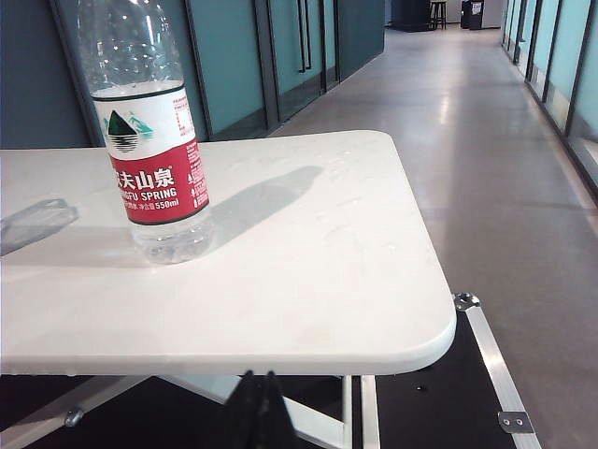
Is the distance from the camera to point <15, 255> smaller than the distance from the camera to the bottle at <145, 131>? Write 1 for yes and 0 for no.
0
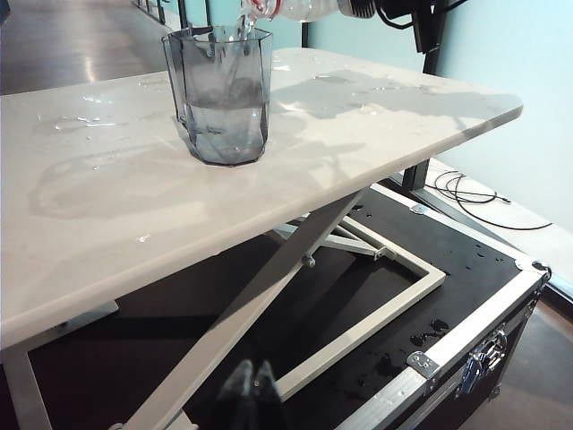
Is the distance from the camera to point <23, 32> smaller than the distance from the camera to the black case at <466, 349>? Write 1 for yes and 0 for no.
0
